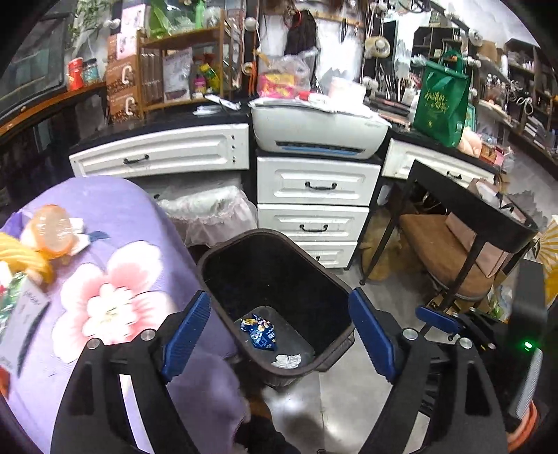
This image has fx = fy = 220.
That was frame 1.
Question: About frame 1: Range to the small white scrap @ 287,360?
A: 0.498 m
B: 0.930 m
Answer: A

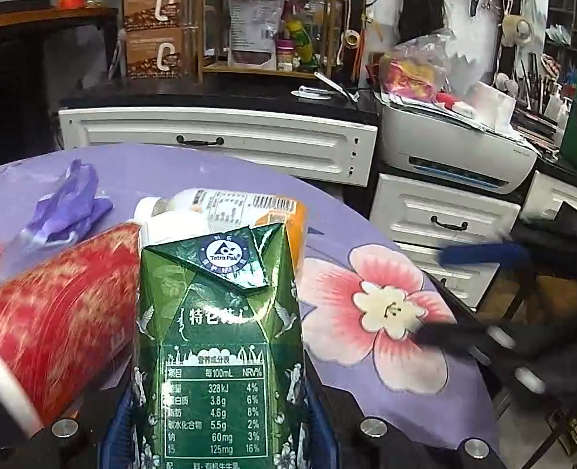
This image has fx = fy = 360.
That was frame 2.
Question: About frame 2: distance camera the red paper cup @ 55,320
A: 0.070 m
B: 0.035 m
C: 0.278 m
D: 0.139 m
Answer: D

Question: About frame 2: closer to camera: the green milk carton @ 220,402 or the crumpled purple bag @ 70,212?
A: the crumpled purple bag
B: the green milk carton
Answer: B

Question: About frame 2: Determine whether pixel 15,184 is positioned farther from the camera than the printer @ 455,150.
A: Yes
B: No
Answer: B

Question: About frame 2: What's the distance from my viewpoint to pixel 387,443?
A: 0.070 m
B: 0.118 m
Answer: A

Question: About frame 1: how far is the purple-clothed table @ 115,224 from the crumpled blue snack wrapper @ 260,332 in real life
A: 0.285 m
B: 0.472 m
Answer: B

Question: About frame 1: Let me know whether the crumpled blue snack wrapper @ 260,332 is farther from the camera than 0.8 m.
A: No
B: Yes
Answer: A

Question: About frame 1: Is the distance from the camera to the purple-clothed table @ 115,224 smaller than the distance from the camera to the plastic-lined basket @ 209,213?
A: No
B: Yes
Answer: B

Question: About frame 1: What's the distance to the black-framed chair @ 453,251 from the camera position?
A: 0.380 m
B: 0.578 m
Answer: B

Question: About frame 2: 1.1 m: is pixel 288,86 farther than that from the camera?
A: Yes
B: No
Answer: B

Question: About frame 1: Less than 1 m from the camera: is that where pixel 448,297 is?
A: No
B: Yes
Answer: B

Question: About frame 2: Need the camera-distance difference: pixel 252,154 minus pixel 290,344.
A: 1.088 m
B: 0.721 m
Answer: B

